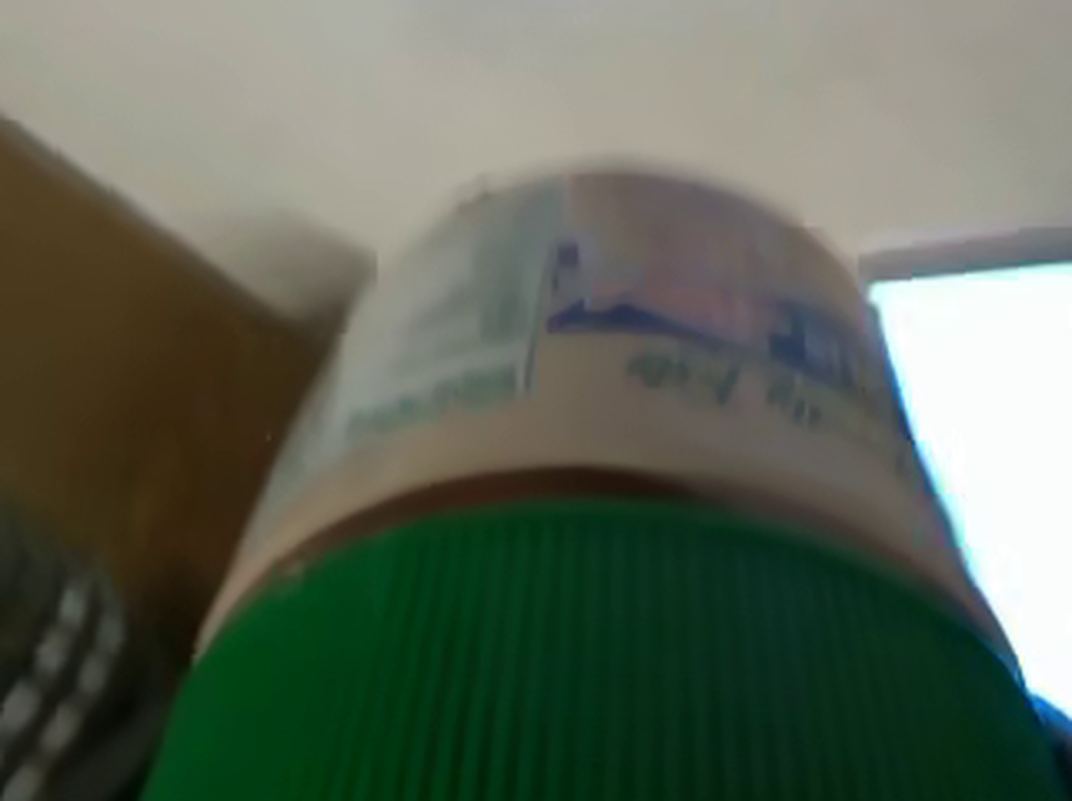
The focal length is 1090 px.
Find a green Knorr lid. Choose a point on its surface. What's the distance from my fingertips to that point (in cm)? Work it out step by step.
Where the fingertips would meet: at (578, 793), depth: about 9.5 cm
Green Knorr lid: at (602, 752), depth: about 5.7 cm
Ahead = object depth - fingertip depth = 5.7 - 9.5 = -3.8 cm
Right of the fingertips: about 0.1 cm
Down from the fingertips: about -1.6 cm
Straight-line distance = sqrt(ahead^2 + right^2 + down^2) = sqrt((-3.8)^2 + 0.1^2 + (-1.6)^2) = 4.1 cm
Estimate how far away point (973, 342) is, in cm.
17.7
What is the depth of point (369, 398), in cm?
8.5
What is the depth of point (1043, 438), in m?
0.161
